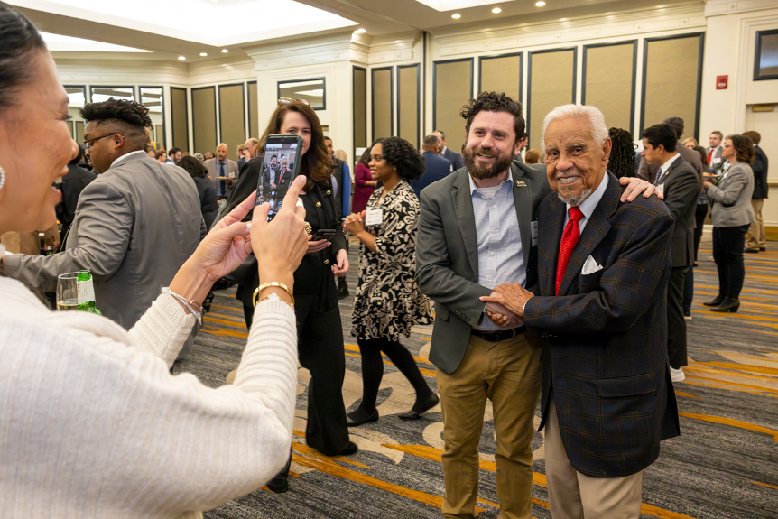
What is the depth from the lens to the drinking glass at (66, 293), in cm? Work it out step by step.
Edge pixels: (66, 273), (67, 310)
Actual size parallel to the image plane ≈ 9.8 cm
Apparent size = √((67 − 66)² + (310 − 273)²) = 37 px
Focal length ≈ 540 px
Depth = focal length × actual size ÷ apparent size = 540 × 9.8 ÷ 37 = 143.0 cm
